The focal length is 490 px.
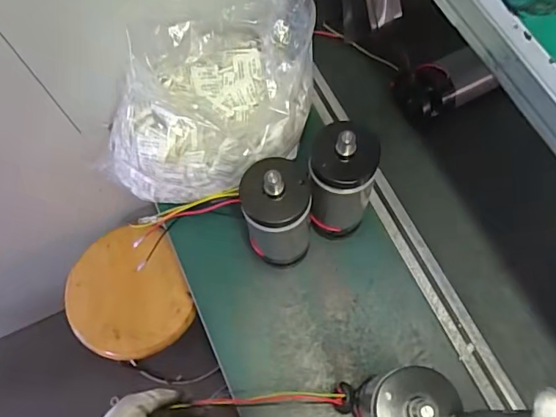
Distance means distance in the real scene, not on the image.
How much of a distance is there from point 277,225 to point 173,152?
8.29 inches

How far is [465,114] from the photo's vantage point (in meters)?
0.78

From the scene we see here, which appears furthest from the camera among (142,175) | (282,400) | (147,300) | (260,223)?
(147,300)

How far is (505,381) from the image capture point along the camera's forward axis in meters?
0.64

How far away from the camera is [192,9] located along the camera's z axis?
697mm

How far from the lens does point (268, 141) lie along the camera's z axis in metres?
0.67

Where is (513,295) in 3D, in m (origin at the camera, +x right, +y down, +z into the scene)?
(0.337, 0.124, 0.699)

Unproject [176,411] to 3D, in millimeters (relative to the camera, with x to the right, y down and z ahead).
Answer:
(-122, 244, 589)

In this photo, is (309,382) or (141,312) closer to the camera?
(309,382)

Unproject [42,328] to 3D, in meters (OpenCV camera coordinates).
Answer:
(-0.755, 0.385, 1.569)

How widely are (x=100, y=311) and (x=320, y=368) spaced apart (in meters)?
0.58

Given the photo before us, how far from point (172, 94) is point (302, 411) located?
477 millimetres

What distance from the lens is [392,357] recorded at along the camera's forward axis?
672 millimetres

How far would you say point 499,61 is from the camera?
0.41 metres

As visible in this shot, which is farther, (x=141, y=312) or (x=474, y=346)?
(x=141, y=312)

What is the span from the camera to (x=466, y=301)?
0.70 m

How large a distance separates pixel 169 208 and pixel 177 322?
1.136 ft

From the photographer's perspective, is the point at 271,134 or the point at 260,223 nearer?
the point at 260,223

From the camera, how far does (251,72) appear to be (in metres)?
0.78

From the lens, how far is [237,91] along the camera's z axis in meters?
0.78

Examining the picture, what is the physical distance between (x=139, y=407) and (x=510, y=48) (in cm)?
50.7

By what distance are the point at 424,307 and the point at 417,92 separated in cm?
33.8

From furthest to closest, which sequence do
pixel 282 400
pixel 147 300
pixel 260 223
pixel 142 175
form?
pixel 147 300 > pixel 142 175 > pixel 282 400 > pixel 260 223
